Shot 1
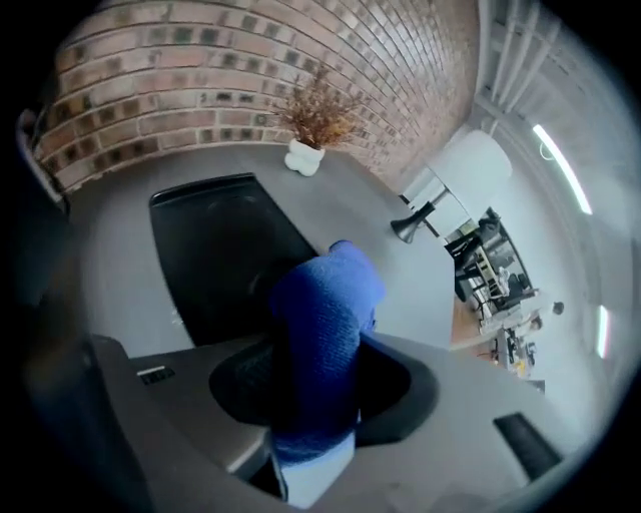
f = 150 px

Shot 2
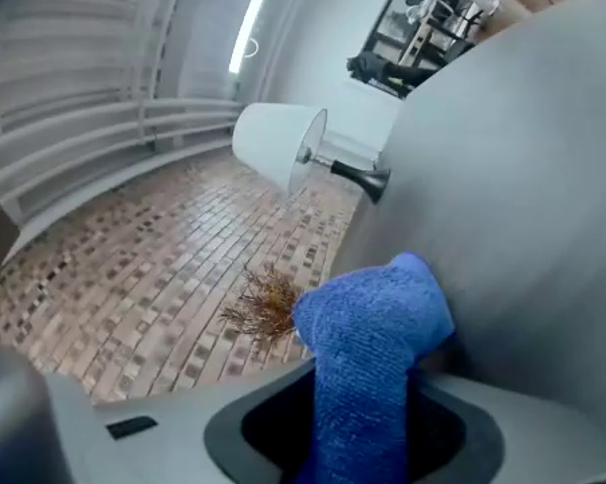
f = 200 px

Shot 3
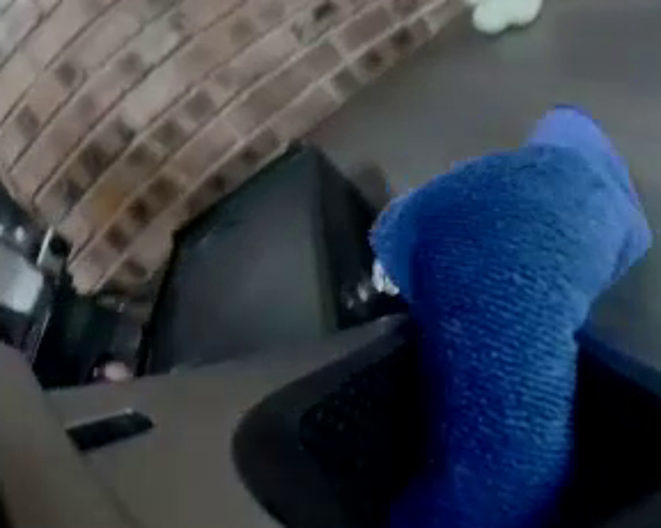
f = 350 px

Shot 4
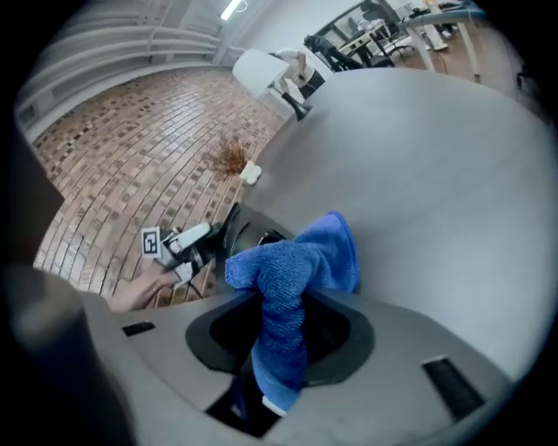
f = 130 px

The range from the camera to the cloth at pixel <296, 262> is 0.097m.
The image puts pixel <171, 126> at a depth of 0.668m.
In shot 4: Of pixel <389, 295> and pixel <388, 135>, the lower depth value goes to pixel <389, 295>.
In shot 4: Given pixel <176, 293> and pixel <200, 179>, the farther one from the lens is pixel <200, 179>.
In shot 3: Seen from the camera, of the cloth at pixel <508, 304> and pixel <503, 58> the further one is pixel <503, 58>.
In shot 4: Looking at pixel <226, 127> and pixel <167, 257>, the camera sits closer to pixel <167, 257>.
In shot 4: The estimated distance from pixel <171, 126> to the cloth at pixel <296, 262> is 1.222m.
